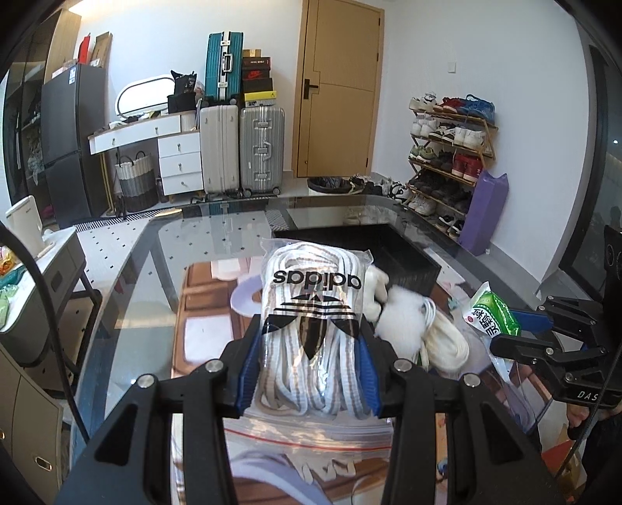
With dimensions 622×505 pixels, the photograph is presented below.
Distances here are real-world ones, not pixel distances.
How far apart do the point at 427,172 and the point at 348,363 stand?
199.2 cm

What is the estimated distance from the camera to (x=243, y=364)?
7.8 centimetres

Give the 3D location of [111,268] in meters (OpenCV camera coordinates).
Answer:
(-1.074, 0.055, 0.958)

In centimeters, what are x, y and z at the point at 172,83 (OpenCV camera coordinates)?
(-118.1, -150.6, 137.7)

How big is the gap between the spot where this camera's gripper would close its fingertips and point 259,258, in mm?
249

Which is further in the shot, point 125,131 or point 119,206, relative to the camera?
point 119,206

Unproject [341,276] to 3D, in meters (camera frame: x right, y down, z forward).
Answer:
(0.015, 0.009, 0.117)

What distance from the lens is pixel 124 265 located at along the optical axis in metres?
0.324

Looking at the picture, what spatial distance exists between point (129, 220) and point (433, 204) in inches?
94.16

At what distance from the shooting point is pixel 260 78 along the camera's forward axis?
57.41 inches

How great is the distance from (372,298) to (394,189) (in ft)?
6.679

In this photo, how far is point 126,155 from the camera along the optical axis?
1.553 m

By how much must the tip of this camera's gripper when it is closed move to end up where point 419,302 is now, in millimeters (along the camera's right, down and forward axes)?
(105, 7, 78)

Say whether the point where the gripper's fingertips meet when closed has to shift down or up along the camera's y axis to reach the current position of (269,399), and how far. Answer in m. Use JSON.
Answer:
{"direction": "down", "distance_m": 0.024}

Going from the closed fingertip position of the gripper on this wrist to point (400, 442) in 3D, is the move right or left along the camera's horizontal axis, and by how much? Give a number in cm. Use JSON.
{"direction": "right", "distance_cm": 2.4}

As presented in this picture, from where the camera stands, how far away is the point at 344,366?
94mm

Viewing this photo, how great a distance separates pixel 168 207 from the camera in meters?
1.664

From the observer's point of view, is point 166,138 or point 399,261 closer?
point 399,261

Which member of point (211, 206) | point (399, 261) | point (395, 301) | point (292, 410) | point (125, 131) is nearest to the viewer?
point (292, 410)

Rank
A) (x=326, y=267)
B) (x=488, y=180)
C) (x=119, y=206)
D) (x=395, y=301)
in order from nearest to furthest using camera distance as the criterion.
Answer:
(x=326, y=267) < (x=395, y=301) < (x=488, y=180) < (x=119, y=206)

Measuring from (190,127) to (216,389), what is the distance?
75.57 inches

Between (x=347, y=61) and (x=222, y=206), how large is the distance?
7.583 ft

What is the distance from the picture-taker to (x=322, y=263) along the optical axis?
0.127m

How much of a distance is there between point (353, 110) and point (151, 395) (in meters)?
2.687

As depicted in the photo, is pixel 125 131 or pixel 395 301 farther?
pixel 125 131

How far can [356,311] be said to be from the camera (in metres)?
0.108

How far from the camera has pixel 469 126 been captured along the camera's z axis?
1.126 metres
